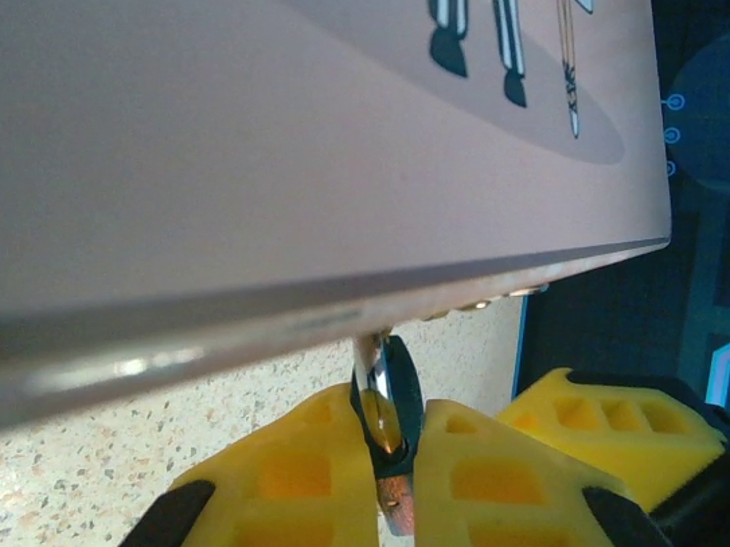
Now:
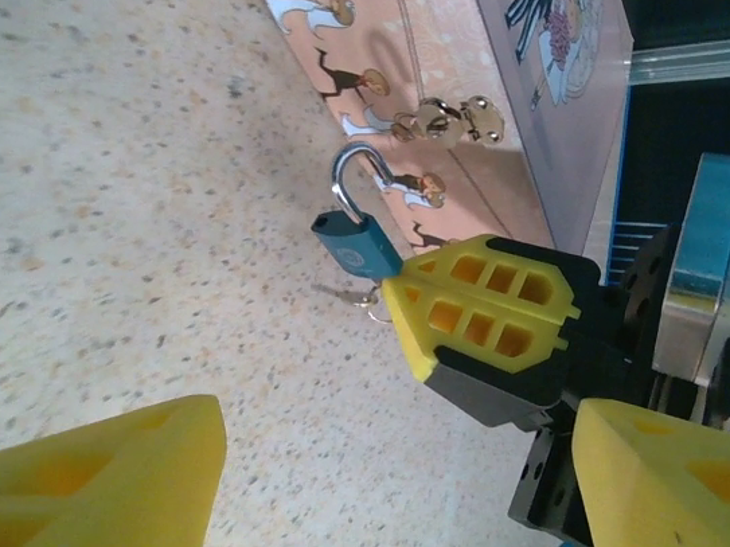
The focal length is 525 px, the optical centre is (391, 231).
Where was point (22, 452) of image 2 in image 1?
on the gripper
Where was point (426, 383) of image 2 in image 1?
moved
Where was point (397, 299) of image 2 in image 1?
moved
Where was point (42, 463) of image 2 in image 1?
on the gripper
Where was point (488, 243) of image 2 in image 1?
moved
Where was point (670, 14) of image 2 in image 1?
out of view
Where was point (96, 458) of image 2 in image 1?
on the gripper
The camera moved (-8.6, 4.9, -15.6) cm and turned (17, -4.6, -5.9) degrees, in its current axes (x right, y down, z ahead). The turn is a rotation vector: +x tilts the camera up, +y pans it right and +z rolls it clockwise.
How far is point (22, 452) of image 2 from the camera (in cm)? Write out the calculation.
In image 1: it moves with the camera, so can't triangulate
Depth ≈ 6.9 cm
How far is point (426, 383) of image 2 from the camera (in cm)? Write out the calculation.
In image 1: it moved, so can't triangulate
Depth ≈ 17.9 cm
